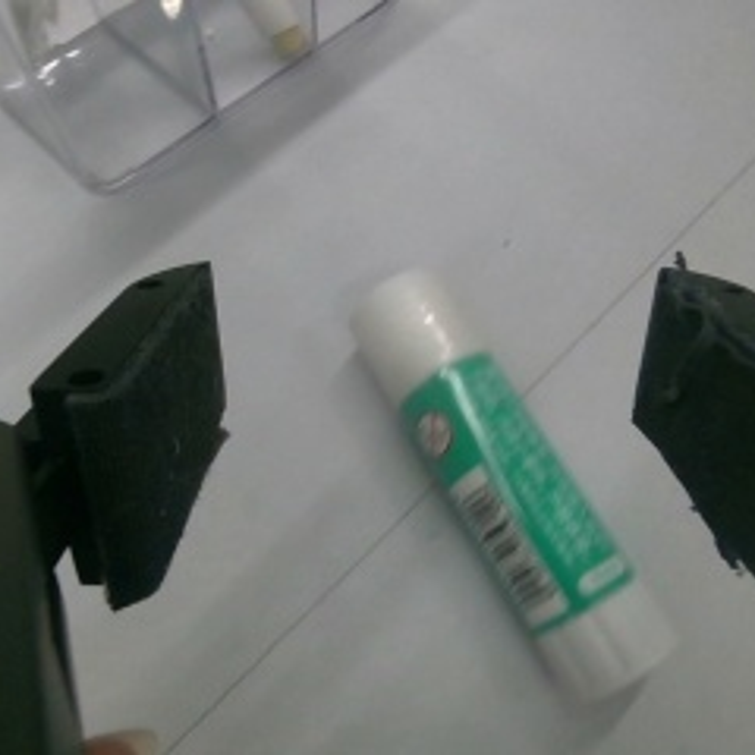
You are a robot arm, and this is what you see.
Q1. How much does the glue stick at pixel (514, 479) measure along its longest side? Roughly is fine.
A1. approximately 10 centimetres

Q2. More than 1 centimetre wide: is that true of the glue stick at pixel (514, 479)? Answer yes or no.
A2. yes

